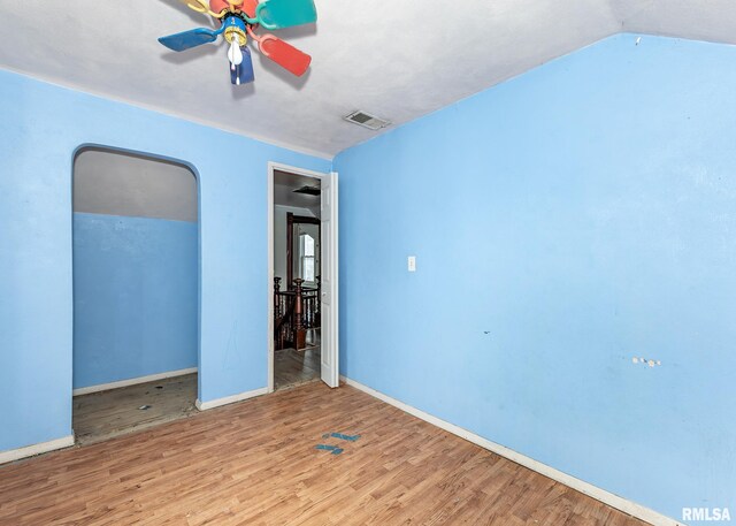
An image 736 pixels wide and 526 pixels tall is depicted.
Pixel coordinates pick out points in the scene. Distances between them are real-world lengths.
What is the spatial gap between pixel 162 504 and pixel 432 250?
257 centimetres

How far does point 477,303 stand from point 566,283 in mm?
650

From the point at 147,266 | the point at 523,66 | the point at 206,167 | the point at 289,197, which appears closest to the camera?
the point at 523,66

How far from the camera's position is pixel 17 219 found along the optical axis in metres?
2.29

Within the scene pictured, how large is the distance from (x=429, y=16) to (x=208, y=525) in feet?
9.83

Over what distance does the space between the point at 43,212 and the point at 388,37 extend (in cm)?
278

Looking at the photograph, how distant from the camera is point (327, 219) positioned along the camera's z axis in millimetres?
3717

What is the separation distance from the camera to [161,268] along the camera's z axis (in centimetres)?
399

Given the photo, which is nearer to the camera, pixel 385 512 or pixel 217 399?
pixel 385 512

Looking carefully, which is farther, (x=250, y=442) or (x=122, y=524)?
(x=250, y=442)

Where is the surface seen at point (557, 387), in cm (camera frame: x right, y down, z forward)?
(125, 82, 208)

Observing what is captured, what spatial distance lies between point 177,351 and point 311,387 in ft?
6.23

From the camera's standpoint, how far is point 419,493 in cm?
197

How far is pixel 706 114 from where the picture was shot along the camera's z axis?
5.23 feet

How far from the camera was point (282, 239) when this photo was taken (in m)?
7.58

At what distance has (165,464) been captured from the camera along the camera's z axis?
2.24 metres

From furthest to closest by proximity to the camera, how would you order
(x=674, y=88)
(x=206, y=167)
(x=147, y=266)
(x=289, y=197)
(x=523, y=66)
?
(x=289, y=197) > (x=147, y=266) > (x=206, y=167) > (x=523, y=66) > (x=674, y=88)

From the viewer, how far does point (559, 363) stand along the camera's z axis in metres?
2.07

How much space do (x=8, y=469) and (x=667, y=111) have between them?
4670 millimetres

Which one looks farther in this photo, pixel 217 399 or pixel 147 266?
pixel 147 266

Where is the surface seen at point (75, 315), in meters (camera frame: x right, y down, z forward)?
(-3.20, 0.58, 3.44)

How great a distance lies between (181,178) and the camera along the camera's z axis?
3.75 meters

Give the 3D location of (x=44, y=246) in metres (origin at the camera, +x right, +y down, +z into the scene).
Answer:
(-2.43, -0.12, 2.37)
